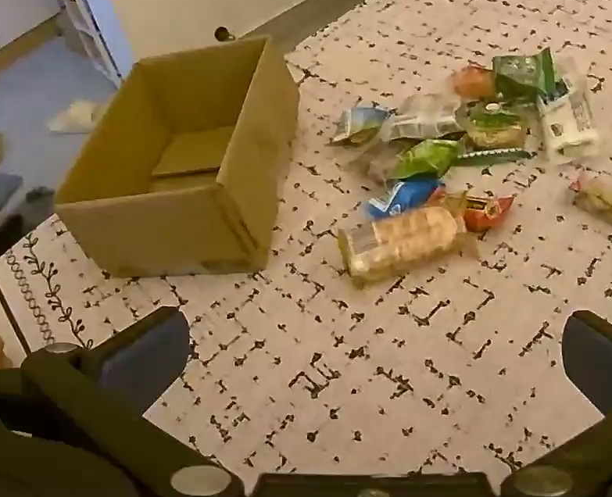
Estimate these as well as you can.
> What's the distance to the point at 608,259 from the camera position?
around 34.3 cm
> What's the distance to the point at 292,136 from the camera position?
around 54.6 cm
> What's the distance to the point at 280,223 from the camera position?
around 49.1 cm
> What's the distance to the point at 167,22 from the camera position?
around 150.0 cm
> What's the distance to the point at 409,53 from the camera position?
around 60.4 cm
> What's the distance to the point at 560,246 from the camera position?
around 36.7 cm
